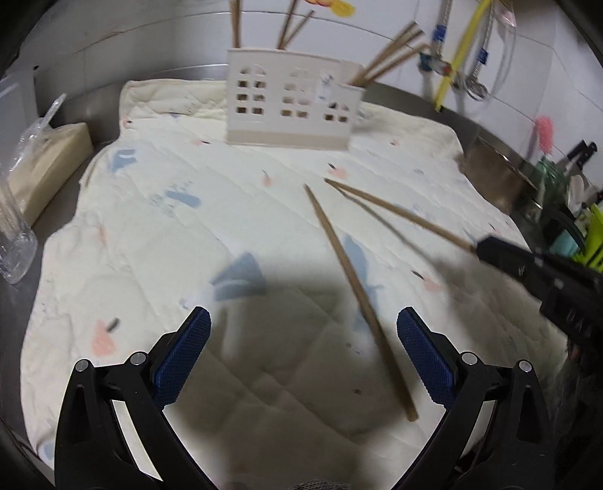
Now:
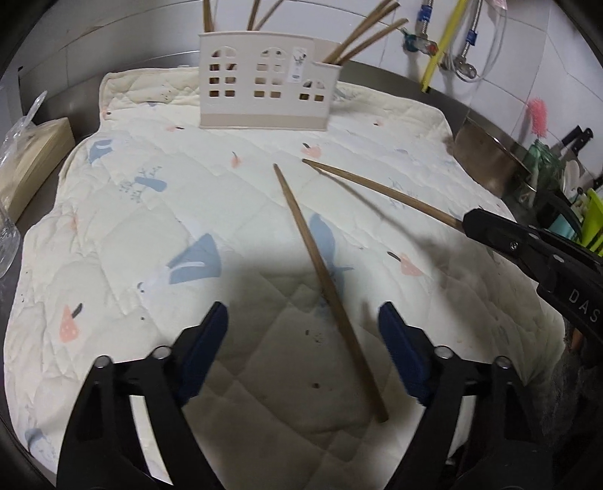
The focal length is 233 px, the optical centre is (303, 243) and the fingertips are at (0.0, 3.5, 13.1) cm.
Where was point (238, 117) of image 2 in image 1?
[265, 135]
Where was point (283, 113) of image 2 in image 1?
[309, 132]
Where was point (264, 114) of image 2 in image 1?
[290, 133]
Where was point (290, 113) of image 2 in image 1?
[315, 133]
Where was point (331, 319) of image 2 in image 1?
[368, 333]
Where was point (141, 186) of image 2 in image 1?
[173, 200]
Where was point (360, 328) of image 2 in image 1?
[393, 340]
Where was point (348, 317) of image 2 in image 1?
[382, 330]
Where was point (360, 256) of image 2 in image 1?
[390, 275]
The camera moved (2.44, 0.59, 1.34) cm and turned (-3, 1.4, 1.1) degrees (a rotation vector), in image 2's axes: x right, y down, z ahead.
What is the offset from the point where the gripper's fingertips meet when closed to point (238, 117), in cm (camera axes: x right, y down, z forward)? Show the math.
In image 1: (265, 135)
Lens distortion: too large to triangulate
Depth by eye ≈ 27.6 cm
Right of the camera ≈ -9.0 cm
Down from the camera ≈ -17.3 cm
From the fingertips = (right, down, depth) − fingertips = (-9.0, -17.3, 27.6) − (0.0, 3.5, 13.1) = (-9.0, -20.8, 14.5) cm
Between the fingers? no
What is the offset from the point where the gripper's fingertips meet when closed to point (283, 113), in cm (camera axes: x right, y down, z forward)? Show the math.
In image 1: (309, 132)
Lens distortion: too large to triangulate
Depth by eye ≈ 28.5 cm
Right of the camera ≈ -2.8 cm
Down from the camera ≈ -18.0 cm
From the fingertips = (right, down, depth) − fingertips = (-2.8, -18.0, 28.5) − (0.0, 3.5, 13.1) = (-2.8, -21.5, 15.4) cm
Between the fingers? no
